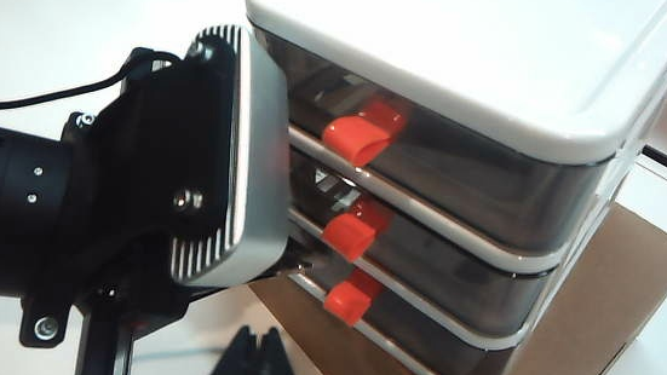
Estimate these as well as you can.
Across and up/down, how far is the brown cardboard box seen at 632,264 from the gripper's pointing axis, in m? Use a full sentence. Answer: The alignment correction needed for the brown cardboard box seen at 632,264 in the gripper's own frame is 0.176 metres to the right and 0.130 metres down.
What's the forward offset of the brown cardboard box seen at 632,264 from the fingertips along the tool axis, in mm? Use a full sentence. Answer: Projected onto the approach axis, the distance from the fingertips to the brown cardboard box seen at 632,264 comes to 156 millimetres.
